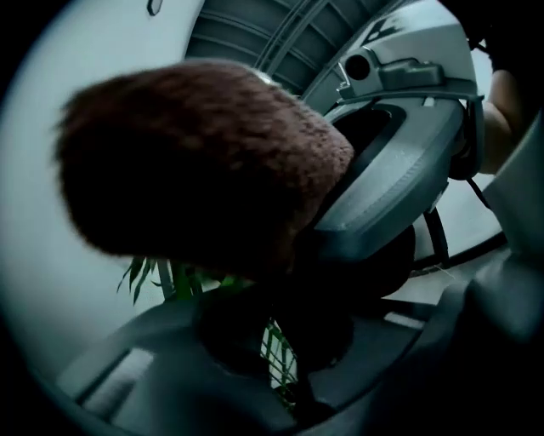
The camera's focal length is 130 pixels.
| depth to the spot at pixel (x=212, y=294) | 59 mm |
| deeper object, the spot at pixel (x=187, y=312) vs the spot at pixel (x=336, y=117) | The spot at pixel (x=336, y=117) |
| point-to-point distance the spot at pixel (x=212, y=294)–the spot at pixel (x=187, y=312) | 20 mm |
